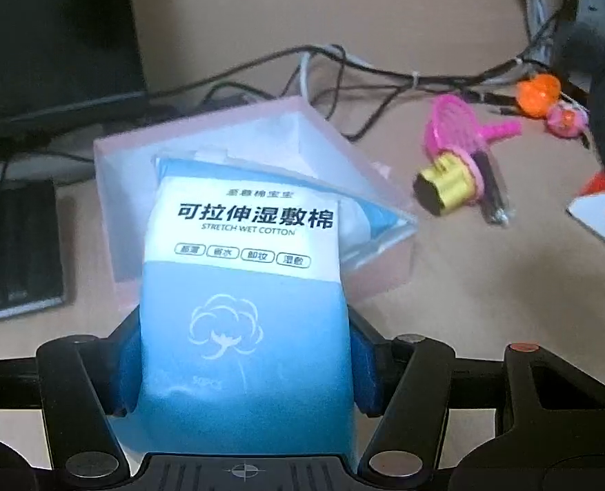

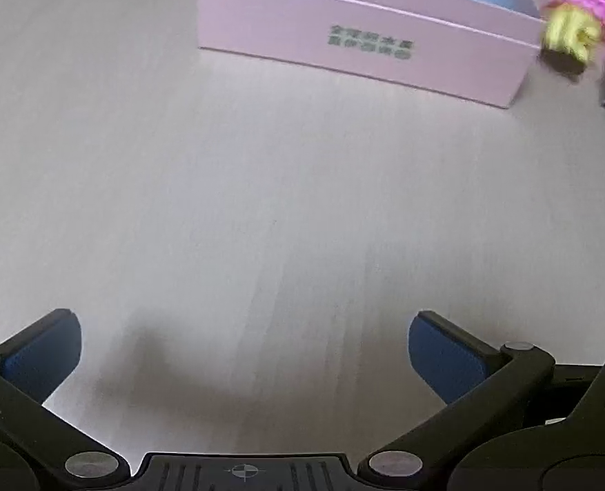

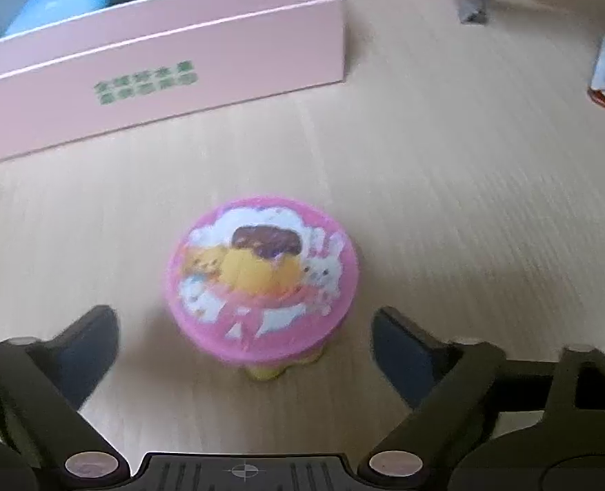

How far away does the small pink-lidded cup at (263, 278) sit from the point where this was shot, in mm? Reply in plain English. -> The camera sees the small pink-lidded cup at (263, 278) at a depth of 145 mm.
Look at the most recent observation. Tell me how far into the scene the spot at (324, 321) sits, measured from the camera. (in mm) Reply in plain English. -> The spot at (324, 321) appears at a camera distance of 139 mm.
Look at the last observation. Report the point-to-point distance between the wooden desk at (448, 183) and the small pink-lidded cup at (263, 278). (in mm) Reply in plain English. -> The direct distance between the wooden desk at (448, 183) and the small pink-lidded cup at (263, 278) works out to 111 mm.
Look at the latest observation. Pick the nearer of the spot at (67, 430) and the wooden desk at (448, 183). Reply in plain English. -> Between the spot at (67, 430) and the wooden desk at (448, 183), the one that comes first in depth is the spot at (67, 430).
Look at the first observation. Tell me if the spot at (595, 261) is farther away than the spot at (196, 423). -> yep
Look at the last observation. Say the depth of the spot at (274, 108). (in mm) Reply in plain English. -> The estimated depth of the spot at (274, 108) from the camera is 249 mm.
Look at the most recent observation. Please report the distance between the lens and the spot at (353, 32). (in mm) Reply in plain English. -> Measured from the camera, the spot at (353, 32) is 285 mm away.
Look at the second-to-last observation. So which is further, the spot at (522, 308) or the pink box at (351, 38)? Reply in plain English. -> Of the spot at (522, 308) and the pink box at (351, 38), the more remote from the camera is the pink box at (351, 38).
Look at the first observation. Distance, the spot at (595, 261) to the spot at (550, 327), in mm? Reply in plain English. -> The vector from the spot at (595, 261) to the spot at (550, 327) has a length of 92 mm.
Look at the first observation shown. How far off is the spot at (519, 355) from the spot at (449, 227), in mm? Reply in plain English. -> From the spot at (449, 227) to the spot at (519, 355) it is 330 mm.
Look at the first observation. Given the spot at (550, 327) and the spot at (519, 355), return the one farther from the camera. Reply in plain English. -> Between the spot at (550, 327) and the spot at (519, 355), the one lying at greater depth is the spot at (550, 327).
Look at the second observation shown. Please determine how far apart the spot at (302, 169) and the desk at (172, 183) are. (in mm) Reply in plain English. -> The direct distance between the spot at (302, 169) and the desk at (172, 183) works out to 62 mm.
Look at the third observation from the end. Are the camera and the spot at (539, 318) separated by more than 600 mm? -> nope
